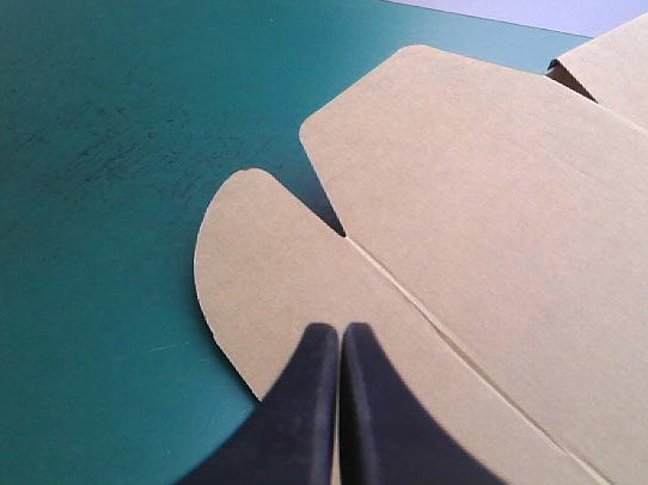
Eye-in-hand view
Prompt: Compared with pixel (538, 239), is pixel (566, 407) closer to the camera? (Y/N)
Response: Y

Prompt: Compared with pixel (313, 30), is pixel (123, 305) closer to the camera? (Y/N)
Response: Y

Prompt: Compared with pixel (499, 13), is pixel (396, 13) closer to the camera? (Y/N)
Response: Y

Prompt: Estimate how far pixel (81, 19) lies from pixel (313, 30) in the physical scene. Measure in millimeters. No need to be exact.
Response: 244 mm

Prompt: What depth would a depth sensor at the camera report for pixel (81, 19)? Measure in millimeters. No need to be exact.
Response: Close to 618 mm.

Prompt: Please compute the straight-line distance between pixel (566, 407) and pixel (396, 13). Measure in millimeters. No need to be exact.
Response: Straight line: 503 mm.

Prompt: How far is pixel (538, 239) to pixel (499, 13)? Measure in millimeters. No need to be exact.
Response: roughly 2056 mm

